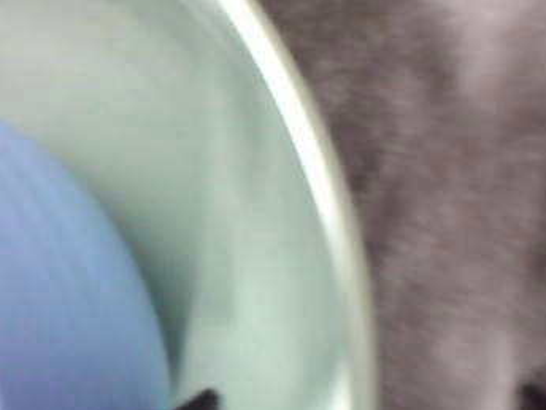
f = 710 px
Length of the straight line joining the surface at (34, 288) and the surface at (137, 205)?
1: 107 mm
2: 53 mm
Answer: 2
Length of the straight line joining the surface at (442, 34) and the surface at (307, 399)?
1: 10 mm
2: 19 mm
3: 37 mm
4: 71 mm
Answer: 4
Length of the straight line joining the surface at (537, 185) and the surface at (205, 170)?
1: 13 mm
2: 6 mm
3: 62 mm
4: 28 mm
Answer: 3
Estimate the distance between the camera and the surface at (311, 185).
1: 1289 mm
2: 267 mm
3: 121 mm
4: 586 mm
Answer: 3
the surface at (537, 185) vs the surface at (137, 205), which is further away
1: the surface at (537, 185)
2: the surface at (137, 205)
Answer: 2
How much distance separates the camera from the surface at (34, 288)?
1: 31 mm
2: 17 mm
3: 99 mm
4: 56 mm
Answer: 3
